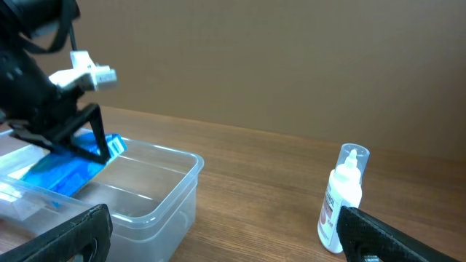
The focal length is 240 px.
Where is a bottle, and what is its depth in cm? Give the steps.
Pixel: (344, 193)
Endpoints: (325, 193), (359, 202)
Size in the image = √((359 - 325)² + (202 - 193)²) = 35 px
True size ≈ 4.0 cm
Depth = focal length × true size / size in the image = 240 × 4.0 / 35 = 27.4 cm
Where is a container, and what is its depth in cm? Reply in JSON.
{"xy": [144, 185], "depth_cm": 37.4}
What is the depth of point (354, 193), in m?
0.263
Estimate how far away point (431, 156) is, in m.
0.550
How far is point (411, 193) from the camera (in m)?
0.423
